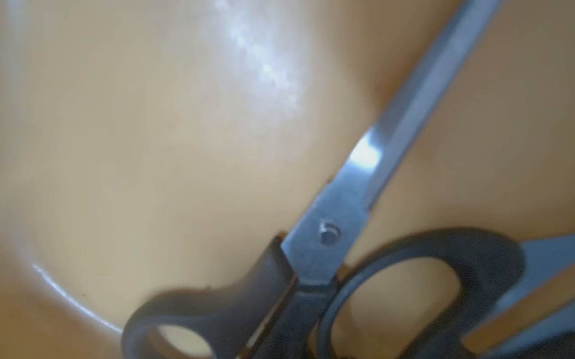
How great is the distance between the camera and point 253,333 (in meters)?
0.09

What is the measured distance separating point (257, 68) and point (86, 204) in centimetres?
5.7

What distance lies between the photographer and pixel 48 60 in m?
0.07

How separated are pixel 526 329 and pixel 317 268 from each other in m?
0.07

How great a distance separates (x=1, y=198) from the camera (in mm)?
84

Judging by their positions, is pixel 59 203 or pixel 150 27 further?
pixel 59 203

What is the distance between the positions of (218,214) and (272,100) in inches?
1.27

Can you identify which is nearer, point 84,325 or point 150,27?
point 150,27

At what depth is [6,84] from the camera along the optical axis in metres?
0.07

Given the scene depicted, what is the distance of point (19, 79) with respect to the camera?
2.77 inches

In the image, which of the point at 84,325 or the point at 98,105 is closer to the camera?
the point at 98,105

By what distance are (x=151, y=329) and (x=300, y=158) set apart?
2.74 inches

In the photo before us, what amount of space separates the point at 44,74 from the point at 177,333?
73mm

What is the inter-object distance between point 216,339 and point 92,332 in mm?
44

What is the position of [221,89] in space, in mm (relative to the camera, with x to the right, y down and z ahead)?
(-13, -17, 64)

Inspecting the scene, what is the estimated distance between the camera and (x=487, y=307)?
0.254ft

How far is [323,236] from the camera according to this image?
3.05 inches

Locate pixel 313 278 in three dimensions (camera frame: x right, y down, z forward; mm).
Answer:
(8, 26, 82)

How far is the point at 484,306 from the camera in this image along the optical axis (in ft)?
0.26

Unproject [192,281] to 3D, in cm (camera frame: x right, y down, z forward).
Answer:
(-2.8, 2.8, 8.9)

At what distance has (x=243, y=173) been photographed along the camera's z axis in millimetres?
75
